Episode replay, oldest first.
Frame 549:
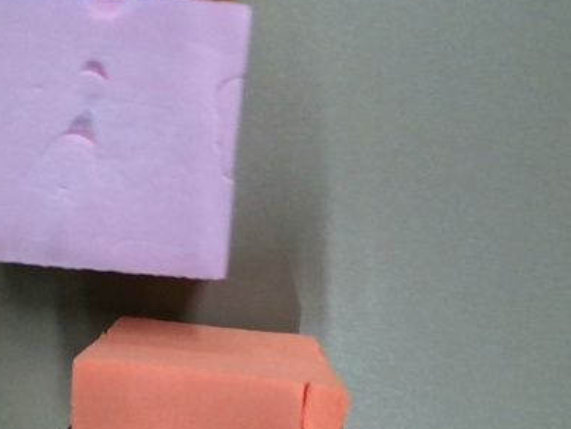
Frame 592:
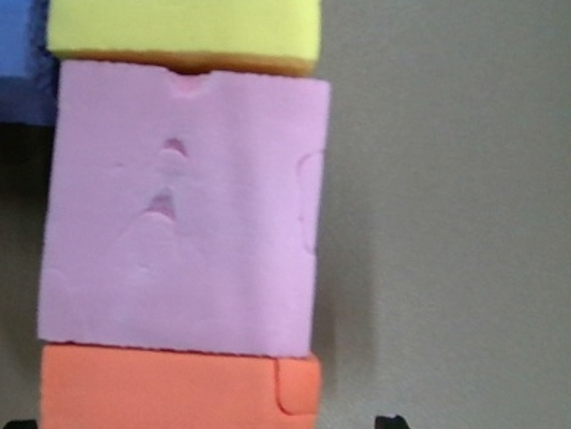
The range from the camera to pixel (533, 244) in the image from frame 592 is 19.5 centimetres.
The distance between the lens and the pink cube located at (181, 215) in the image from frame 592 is 12.3 centimetres.
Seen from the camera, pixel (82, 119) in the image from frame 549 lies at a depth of 12.2 centimetres.
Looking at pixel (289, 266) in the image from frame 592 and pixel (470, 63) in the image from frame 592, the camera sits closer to pixel (289, 266) in the image from frame 592.
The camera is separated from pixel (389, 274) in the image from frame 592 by 18.9 centimetres.
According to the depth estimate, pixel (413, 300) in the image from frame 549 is 19.8 centimetres from the camera.
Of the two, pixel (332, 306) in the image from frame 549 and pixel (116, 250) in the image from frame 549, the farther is pixel (332, 306) in the image from frame 549.
